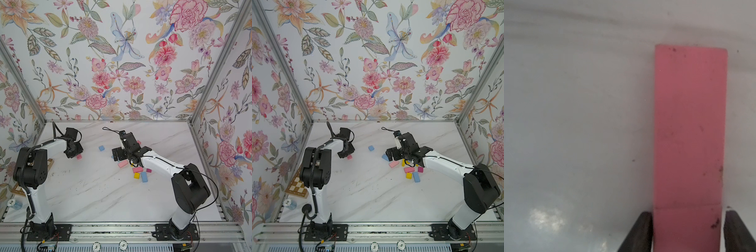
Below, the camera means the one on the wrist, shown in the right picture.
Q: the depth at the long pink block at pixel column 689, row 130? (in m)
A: 0.076 metres
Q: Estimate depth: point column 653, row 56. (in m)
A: 0.089 metres
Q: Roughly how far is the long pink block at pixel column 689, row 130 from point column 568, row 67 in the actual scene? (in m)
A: 0.055 metres
